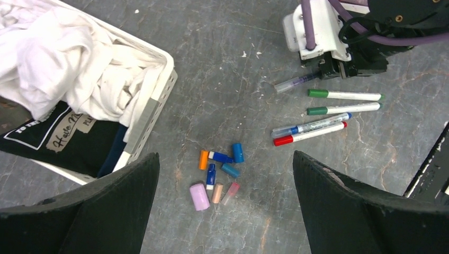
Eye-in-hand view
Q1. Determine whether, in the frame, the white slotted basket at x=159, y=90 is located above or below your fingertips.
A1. above

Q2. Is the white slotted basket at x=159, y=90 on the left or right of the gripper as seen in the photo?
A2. left

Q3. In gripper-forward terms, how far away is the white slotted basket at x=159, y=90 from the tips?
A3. 15.3 cm

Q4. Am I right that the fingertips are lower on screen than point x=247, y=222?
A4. no

